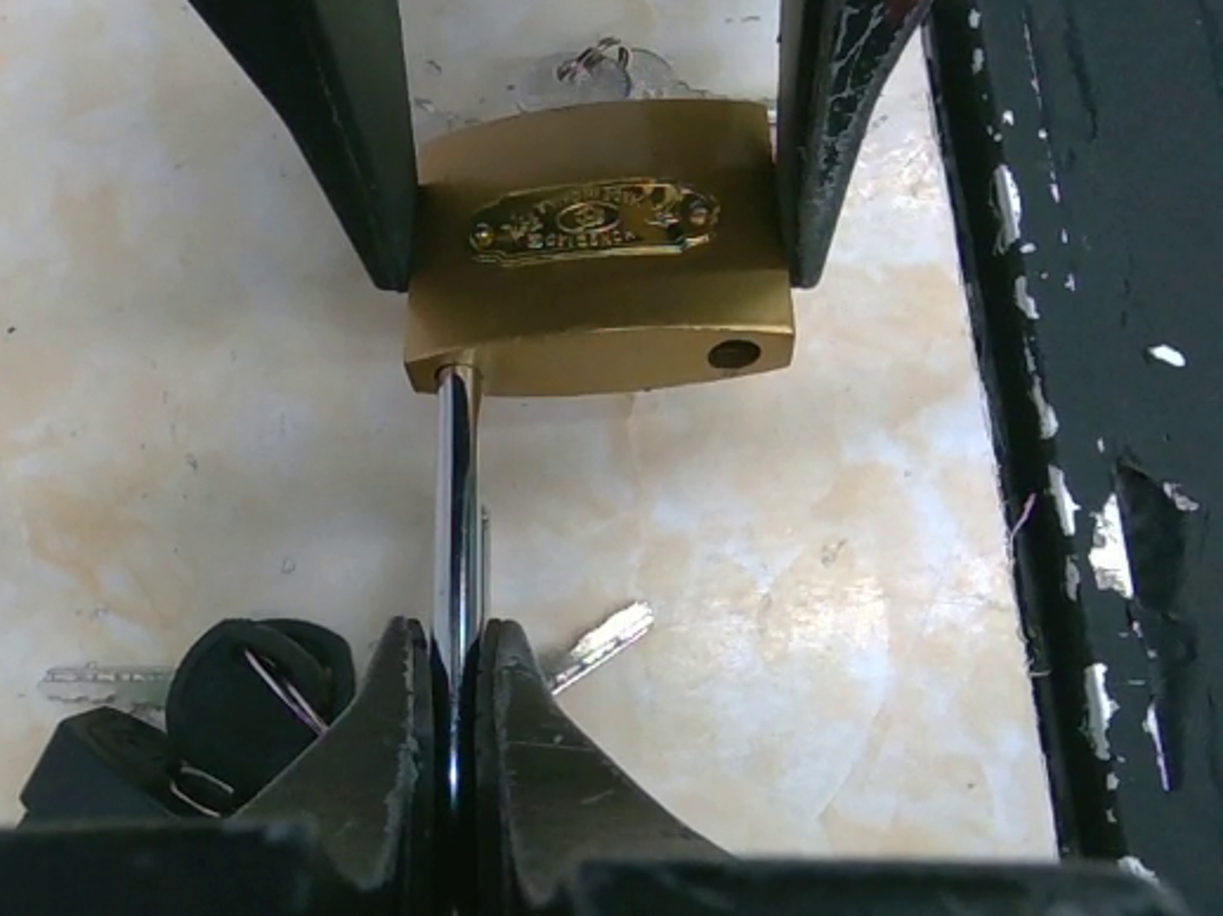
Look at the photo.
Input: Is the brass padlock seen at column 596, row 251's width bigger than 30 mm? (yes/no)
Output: Yes
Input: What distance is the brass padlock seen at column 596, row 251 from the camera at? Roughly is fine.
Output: The depth is 148 mm.
